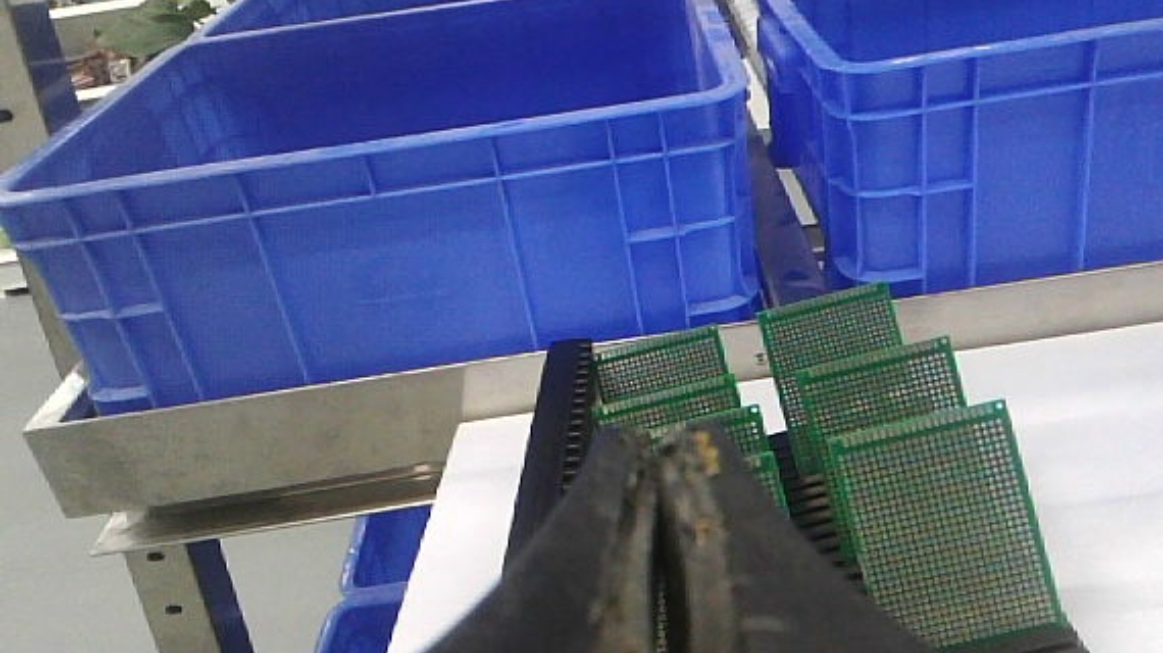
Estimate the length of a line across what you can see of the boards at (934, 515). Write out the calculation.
Actual size ≈ 7.5 cm
Opposite edges: (908, 417), (969, 641)
Size in pixels = √((969 − 908)² + (641 − 417)²) = 232 px
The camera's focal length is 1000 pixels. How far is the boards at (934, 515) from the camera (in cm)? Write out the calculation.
Distance = focal length × actual size ÷ size in pixels = 1000 × 7.5 ÷ 232 = 32.3 cm
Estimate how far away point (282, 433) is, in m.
0.613
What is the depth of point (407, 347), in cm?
60.4
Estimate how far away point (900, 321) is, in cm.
59.8
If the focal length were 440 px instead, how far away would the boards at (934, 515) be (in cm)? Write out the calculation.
Distance = focal length × actual size ÷ size in pixels = 440 × 7.5 ÷ 232 = 14.2 cm
